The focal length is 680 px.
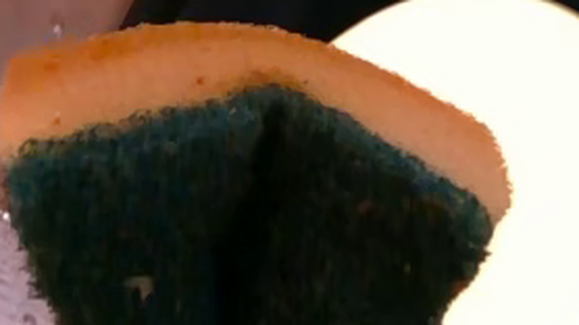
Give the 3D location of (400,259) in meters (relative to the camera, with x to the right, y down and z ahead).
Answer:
(0.010, 0.009, 0.064)

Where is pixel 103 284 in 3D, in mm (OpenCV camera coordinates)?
(-17, 11, 60)

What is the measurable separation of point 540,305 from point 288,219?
267 millimetres

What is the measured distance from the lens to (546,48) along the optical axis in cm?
27.7

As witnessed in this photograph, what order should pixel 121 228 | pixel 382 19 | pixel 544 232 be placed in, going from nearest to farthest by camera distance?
pixel 121 228, pixel 382 19, pixel 544 232

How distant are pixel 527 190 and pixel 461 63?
6.1cm

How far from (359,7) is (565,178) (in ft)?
0.366

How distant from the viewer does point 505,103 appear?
278mm

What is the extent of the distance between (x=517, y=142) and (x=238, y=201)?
0.787 ft

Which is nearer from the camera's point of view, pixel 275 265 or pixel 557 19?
pixel 275 265

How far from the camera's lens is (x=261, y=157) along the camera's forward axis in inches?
2.47

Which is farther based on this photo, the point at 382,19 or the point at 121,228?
the point at 382,19

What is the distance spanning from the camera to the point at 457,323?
0.293m

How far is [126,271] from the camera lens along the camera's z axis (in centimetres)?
6.0

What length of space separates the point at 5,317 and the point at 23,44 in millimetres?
102

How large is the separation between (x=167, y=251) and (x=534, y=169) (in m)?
0.251

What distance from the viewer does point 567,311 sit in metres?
0.305

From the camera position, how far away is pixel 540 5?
0.898 feet

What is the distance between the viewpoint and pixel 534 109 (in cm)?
28.1

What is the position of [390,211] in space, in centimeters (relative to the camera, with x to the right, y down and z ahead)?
(0.9, 0.4, 6.2)

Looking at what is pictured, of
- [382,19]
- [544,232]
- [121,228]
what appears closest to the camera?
[121,228]

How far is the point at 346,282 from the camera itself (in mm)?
64

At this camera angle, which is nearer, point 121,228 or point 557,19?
point 121,228
